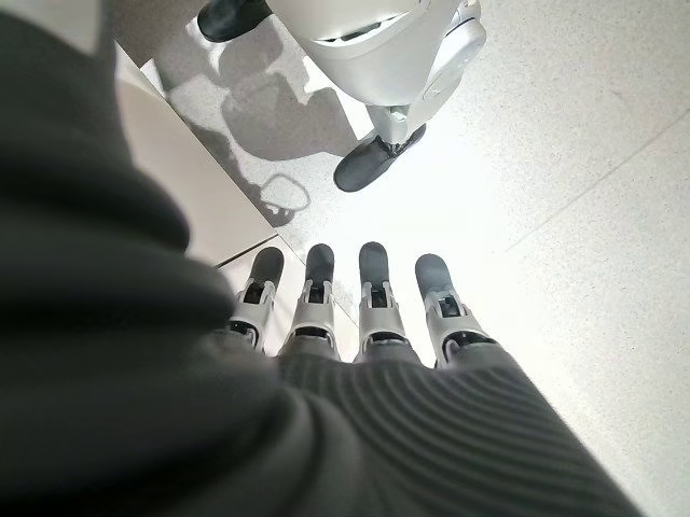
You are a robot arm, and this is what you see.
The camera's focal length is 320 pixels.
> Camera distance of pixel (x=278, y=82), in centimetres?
Approx. 52.0 cm
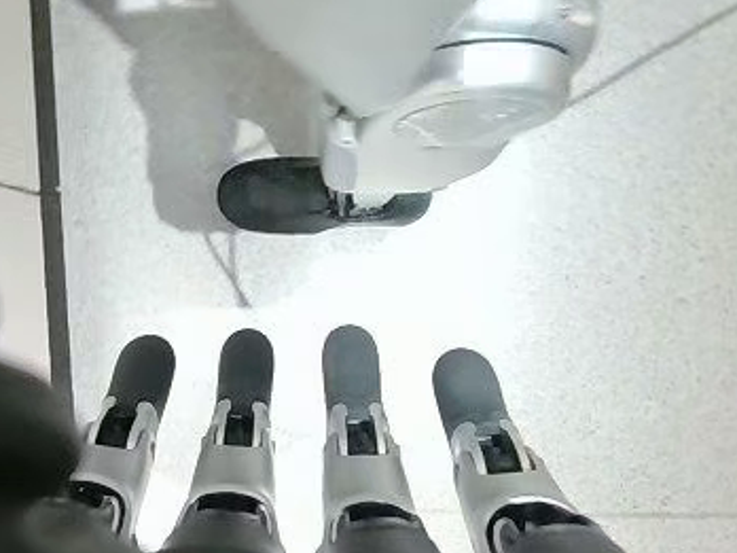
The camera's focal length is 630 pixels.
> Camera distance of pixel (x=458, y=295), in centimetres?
Approx. 53.0 cm
